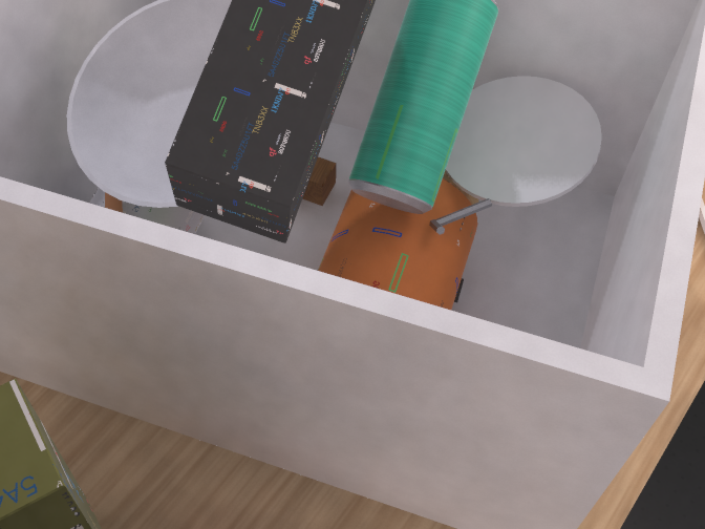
(1) Which of the hex key located at [458, 215] and the surface at [488, 358] is at the greater distance from the camera?
Solution: The hex key located at [458, 215].
(2) Which of the surface at [333, 144] and the coaster located at [525, 142] is at the greater distance from the camera?
Solution: The surface at [333, 144].
(3) Which of the surface at [284, 395] and the surface at [235, 489] is at the greater distance from the camera?
Solution: The surface at [235, 489].
(4) Which of the can located at [422, 102] and the surface at [611, 115] is at the greater distance from the camera?
Solution: The surface at [611, 115].
(5) What is the depth value of the surface at [522, 132]?
Solution: Approx. 23.8 inches.
(6) how far away is the surface at [147, 59] from the camera in this shot
Solution: Approx. 23.3 inches.
(7) What is the Euclidean distance between the surface at [147, 59] and the hex key located at [458, 215]?
Solution: Approx. 8.8 inches.
